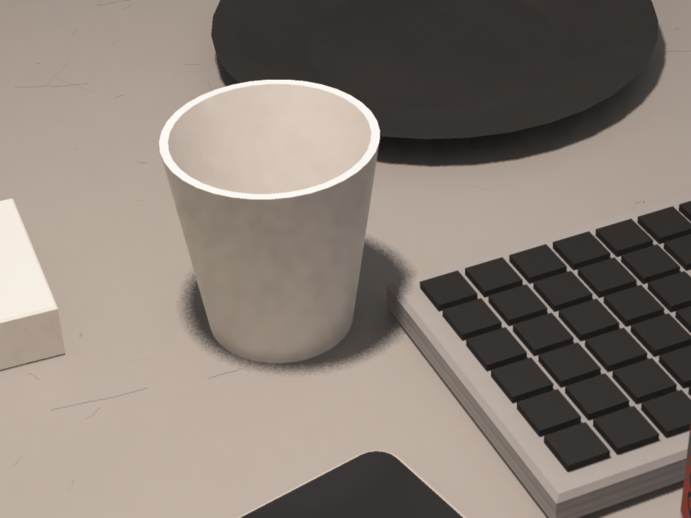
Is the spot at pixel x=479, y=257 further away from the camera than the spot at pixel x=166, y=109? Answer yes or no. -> No.
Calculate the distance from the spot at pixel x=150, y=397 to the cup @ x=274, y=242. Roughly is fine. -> Straight line: 0.08 metres.
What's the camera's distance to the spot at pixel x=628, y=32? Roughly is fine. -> Depth: 0.81 metres.
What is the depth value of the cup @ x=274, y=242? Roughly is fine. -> About 0.61 metres from the camera.
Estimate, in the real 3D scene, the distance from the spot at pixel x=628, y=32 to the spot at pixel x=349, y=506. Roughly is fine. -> I get 0.33 metres.
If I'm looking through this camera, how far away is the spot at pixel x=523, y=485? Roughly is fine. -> About 0.60 metres.
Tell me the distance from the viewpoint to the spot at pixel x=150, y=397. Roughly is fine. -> About 0.64 metres from the camera.
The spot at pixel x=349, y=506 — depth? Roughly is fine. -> 0.58 metres.
